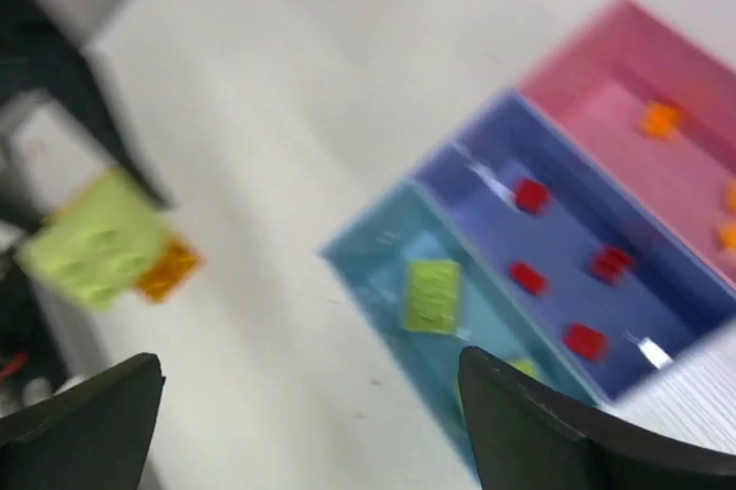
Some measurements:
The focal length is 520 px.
The pink bin located at (627,61) should sit in the middle of the final image. Adding canvas is not allowed, only trimming: which side, left or right?
=> left
To get the square lime-green lego located at (104,241) more centred, should the arm rotate the camera a bit right?
=> no
Suppose a fan blew on the square lime-green lego located at (104,241) from the side that faces away from the centre of the picture. Which way would it get pushed, right or left?
=> right
